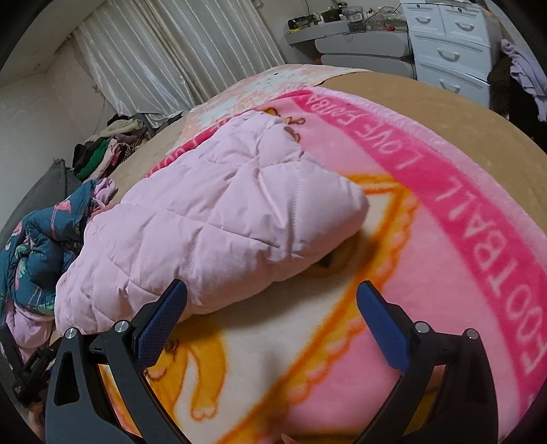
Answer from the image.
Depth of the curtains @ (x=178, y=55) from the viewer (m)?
1.635 m
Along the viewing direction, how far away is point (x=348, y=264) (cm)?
18.2 cm
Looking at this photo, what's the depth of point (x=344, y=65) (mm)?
1349 mm
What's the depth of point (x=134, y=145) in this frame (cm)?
177.7 cm
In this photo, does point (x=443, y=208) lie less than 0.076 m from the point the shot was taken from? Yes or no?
No
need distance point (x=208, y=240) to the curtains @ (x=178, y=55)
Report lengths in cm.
265.9 cm
